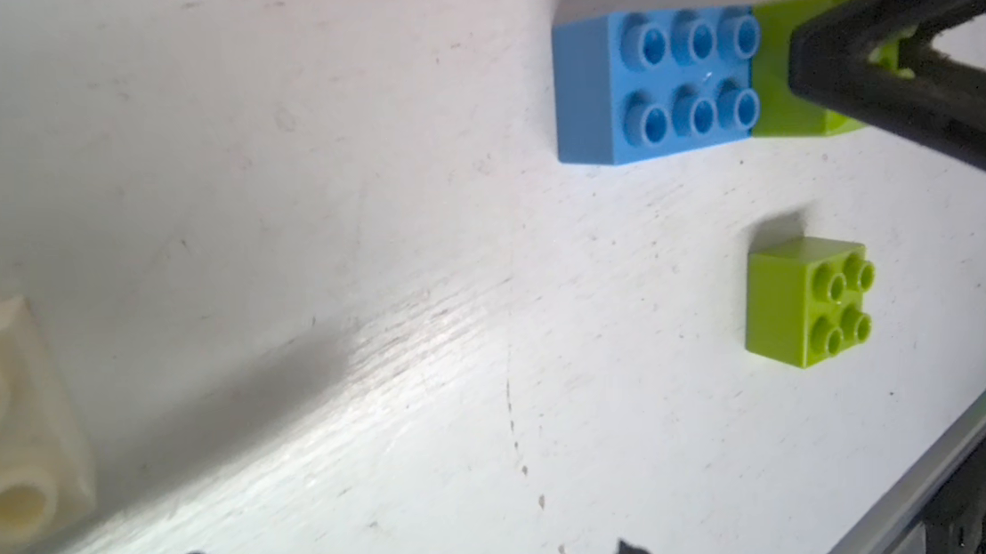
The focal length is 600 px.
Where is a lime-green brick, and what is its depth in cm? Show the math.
Pixel: (812, 276)
Endpoints: (748, 300), (862, 304)
Size in the image = √((862 - 748)² + (304 - 300)²) = 114 px
Physical size ≈ 3.5 cm
Depth = focal length × physical size / size in the image = 600 × 3.5 / 114 = 18.4 cm
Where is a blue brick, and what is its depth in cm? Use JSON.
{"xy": [651, 71], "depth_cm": 13.6}
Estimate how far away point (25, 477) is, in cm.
8.4
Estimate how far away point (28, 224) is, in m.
0.10
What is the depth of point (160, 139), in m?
0.11
